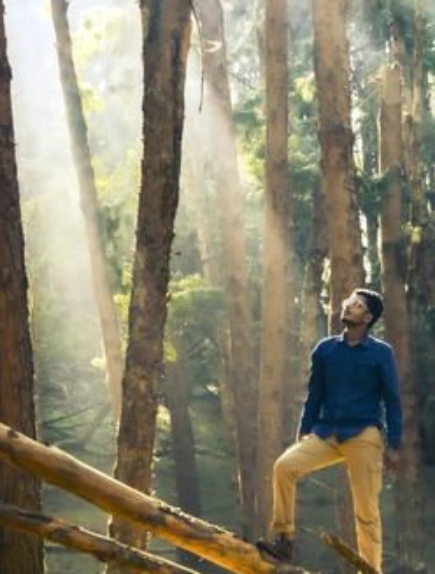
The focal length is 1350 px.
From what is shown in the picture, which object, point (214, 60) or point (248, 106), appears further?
point (248, 106)

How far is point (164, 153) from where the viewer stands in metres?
9.63

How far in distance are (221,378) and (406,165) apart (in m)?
7.81

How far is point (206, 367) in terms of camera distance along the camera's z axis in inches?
1287

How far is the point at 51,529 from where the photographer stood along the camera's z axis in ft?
21.3

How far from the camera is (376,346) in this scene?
27.7 feet

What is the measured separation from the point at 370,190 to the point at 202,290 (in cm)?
509

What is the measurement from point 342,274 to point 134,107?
28.0 metres

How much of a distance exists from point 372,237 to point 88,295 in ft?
25.0

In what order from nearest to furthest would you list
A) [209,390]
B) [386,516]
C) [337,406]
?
[337,406] < [386,516] < [209,390]

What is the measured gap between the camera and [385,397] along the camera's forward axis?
844 centimetres

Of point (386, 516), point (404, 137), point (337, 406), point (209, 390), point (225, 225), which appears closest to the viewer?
point (337, 406)

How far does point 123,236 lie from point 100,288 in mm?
7814

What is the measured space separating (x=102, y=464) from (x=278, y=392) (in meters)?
14.3

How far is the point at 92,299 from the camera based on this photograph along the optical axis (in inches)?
1314

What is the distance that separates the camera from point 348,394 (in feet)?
27.5

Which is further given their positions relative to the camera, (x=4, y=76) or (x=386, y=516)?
(x=386, y=516)

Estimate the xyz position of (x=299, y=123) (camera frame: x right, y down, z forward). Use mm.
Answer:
(1801, -3611, 29639)

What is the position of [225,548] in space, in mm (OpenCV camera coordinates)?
(40, 1240, 6470)

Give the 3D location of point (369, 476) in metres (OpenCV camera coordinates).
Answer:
(0.95, 1.19, 8.48)

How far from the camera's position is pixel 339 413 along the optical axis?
8.40m

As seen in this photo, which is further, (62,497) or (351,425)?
(62,497)

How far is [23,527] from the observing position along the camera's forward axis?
6.47m
